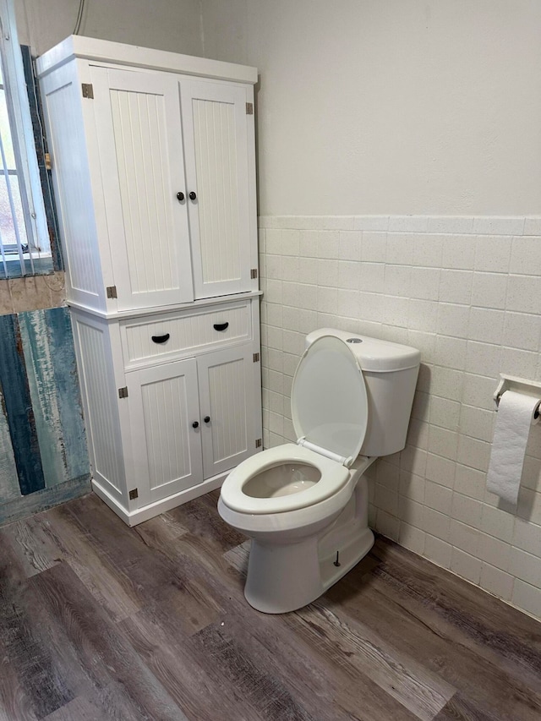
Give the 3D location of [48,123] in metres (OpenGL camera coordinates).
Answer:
(-0.84, 0.90, -1.93)

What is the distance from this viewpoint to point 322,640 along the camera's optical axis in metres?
1.56

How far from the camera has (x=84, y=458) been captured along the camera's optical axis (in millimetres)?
2324

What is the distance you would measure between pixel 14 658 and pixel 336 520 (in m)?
1.09

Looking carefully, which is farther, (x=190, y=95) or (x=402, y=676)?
(x=190, y=95)

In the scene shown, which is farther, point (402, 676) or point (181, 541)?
point (181, 541)

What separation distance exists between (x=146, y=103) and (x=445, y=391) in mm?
1455

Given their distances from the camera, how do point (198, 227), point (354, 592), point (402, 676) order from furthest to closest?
point (198, 227), point (354, 592), point (402, 676)

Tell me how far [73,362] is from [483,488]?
1.70 m

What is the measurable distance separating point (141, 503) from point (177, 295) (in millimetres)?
881

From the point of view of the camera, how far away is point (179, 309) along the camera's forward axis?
2070 millimetres

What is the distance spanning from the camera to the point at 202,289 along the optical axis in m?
2.13

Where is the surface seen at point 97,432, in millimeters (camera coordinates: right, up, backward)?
(-752, -313, -2215)

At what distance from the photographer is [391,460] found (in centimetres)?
194

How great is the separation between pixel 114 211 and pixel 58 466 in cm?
115

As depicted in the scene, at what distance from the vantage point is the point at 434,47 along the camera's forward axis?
60.3 inches

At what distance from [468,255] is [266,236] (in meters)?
0.97

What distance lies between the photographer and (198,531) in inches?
82.3

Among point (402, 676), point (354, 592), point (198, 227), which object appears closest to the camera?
point (402, 676)

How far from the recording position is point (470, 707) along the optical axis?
135 centimetres

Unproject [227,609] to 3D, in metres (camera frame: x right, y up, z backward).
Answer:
(-0.14, -0.83, -1.69)

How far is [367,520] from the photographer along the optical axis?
6.57 ft

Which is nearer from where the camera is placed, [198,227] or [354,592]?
[354,592]
